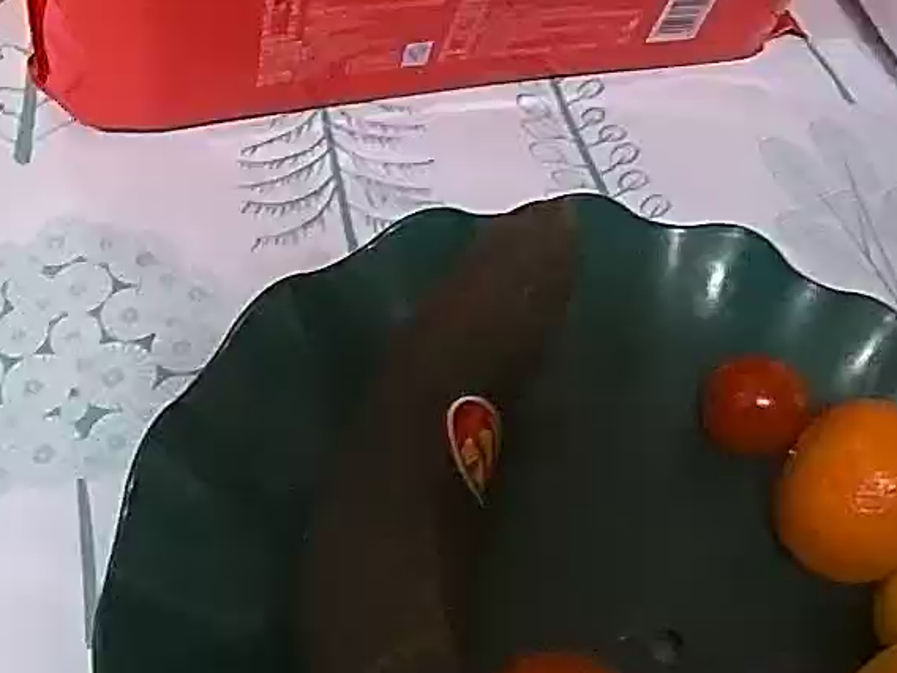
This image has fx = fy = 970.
How wide is the red tomato at <754, 403>, so I know how far to open the claw (m)?
Answer:
0.028 m
